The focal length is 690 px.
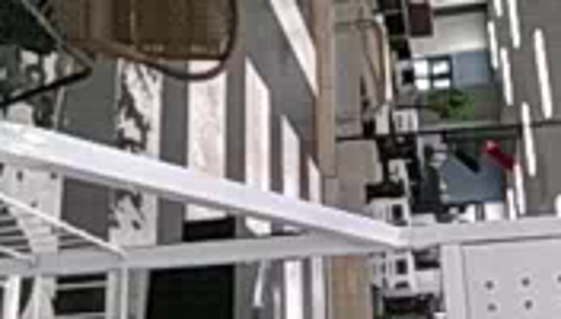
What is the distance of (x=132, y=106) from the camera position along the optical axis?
2.934 meters

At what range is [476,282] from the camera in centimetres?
47.0

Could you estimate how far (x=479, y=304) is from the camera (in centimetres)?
46.4

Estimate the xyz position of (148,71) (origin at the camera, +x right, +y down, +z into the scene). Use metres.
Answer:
(-0.574, -0.378, 3.151)

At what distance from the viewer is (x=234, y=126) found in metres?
4.274

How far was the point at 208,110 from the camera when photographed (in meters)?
3.900

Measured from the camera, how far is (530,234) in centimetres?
47.0

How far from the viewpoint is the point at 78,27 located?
1.767 m

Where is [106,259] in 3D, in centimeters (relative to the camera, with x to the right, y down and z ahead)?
(-13.2, 7.8, 53.8)

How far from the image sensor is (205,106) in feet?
12.571

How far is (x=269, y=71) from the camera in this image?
17.224 ft
